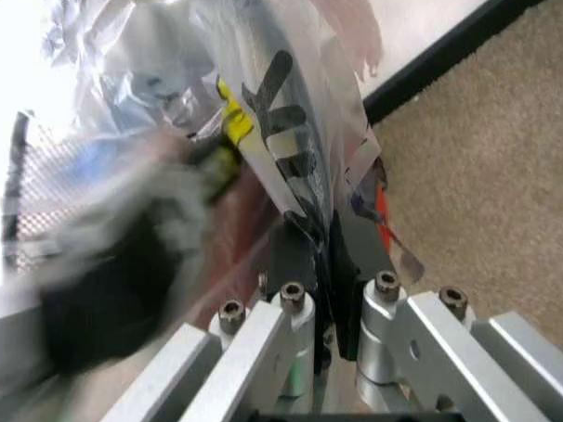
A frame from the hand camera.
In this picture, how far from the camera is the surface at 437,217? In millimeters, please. The surface at 437,217 sits about 410 mm away.
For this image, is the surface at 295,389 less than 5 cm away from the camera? no
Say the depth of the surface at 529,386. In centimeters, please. The camera is 6 cm from the surface at 529,386.
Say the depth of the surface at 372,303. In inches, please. Maybe 3 in.
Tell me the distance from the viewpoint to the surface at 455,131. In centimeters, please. Approximately 42 cm.
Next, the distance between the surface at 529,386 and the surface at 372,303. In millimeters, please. About 36 mm.
